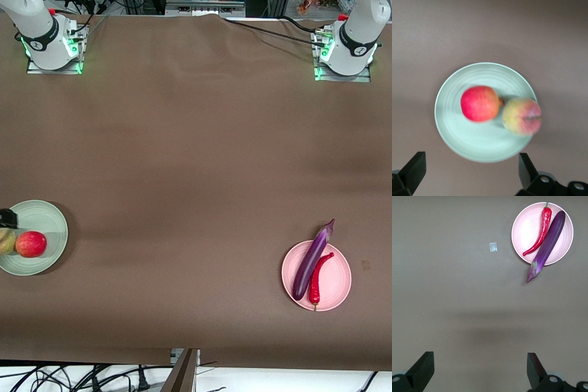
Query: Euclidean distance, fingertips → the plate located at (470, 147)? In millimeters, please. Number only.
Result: 222
